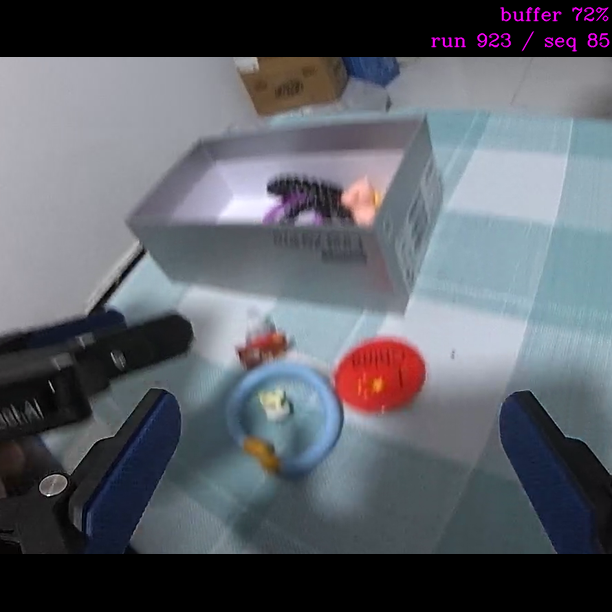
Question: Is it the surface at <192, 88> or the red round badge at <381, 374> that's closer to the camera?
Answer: red round badge at <381, 374>

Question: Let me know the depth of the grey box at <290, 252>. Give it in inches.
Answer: 8.1

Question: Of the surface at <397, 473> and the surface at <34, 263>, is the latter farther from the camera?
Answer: yes

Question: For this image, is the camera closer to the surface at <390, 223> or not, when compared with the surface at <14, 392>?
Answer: no

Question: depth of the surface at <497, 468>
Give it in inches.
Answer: 5.8

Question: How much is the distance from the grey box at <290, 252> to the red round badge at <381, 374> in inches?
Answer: 2.9

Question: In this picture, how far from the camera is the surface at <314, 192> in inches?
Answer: 10.2

